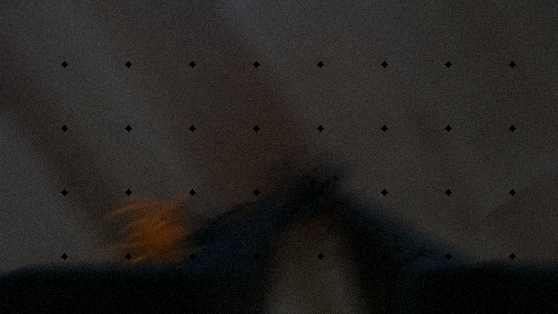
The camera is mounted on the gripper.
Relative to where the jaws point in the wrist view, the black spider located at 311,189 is 0.5 inches up.
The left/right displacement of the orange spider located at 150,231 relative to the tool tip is 2.1 inches left.
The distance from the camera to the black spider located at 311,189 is 3.8 inches.
